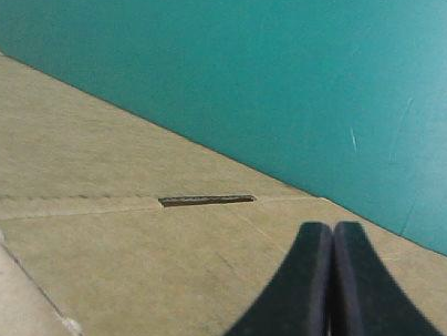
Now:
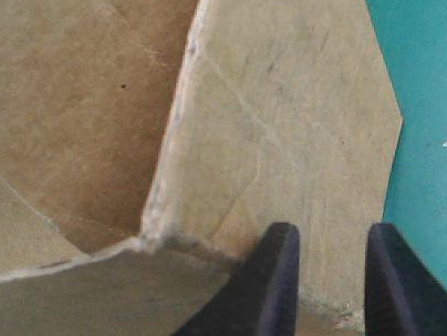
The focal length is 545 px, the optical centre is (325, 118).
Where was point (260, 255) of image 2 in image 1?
on the gripper
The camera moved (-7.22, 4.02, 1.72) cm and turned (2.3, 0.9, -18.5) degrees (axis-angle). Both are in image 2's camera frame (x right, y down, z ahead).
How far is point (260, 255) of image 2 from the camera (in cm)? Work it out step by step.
Match in image 1: it moves with the camera, so can't triangulate
Depth ≈ 10.0 cm
